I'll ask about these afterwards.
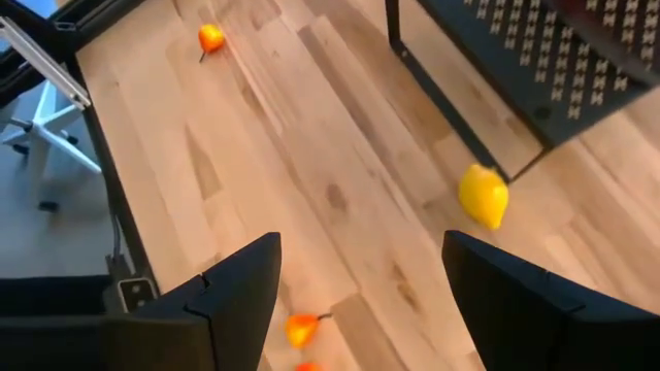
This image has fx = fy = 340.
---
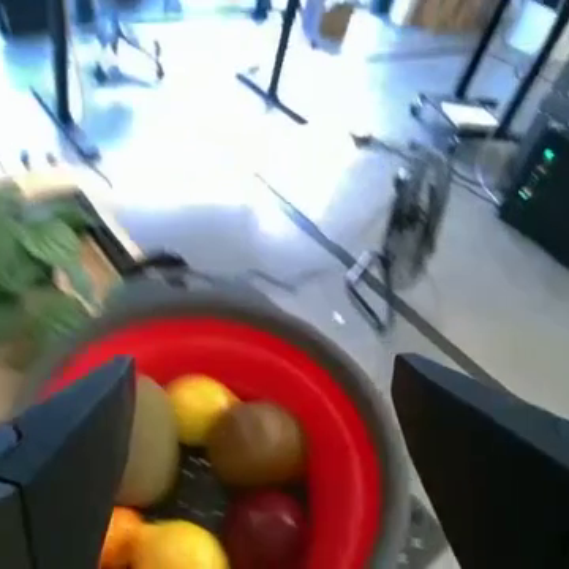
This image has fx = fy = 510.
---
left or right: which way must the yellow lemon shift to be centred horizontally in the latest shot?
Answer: Right.
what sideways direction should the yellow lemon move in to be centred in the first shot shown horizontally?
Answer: Left.
